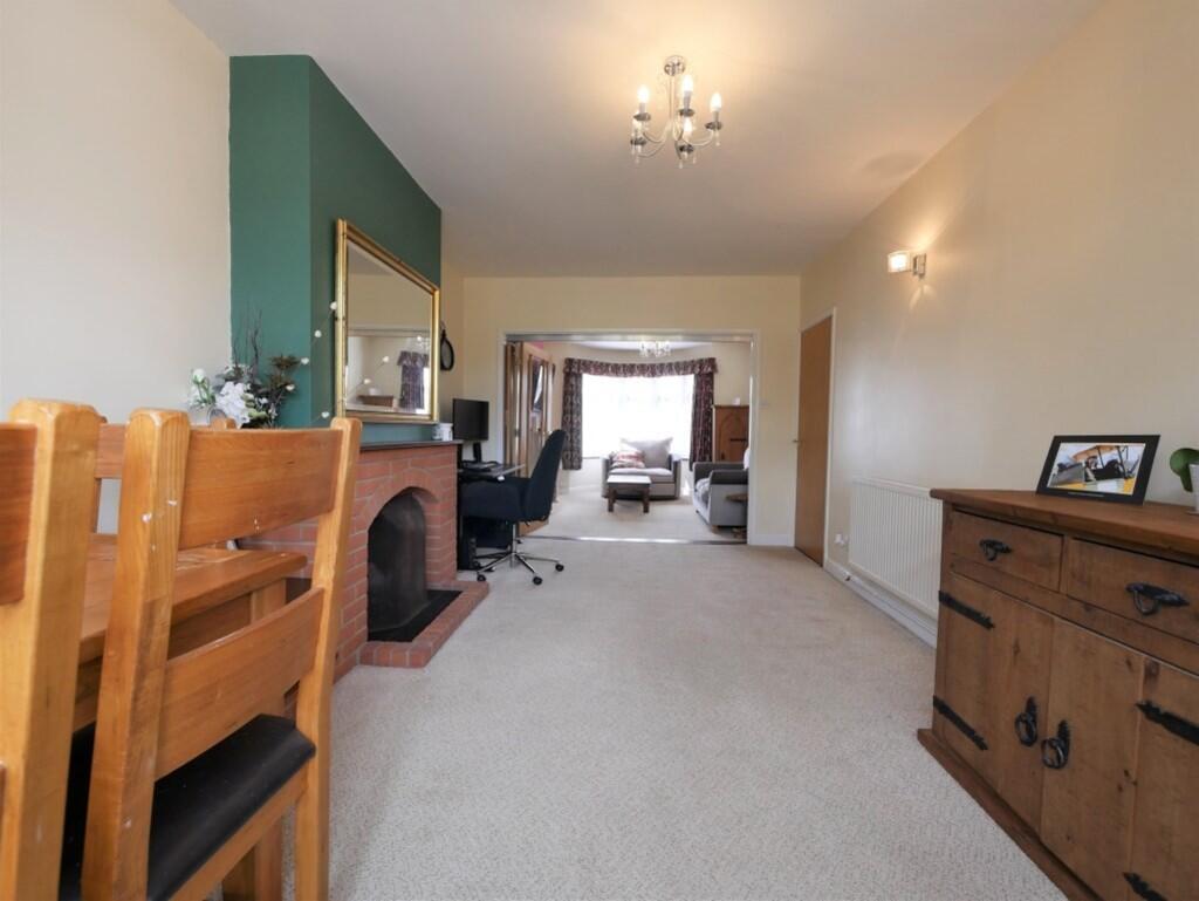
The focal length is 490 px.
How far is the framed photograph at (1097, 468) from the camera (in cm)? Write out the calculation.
Edge pixels: (1045, 458), (1151, 469)
Physical size ≈ 33.0 cm
Apparent size = √((1151 - 1045)² + (469 - 458)²) = 107 px
Distance from the camera = focal length × physical size / apparent size = 490 × 33.0 / 107 = 151.1 cm
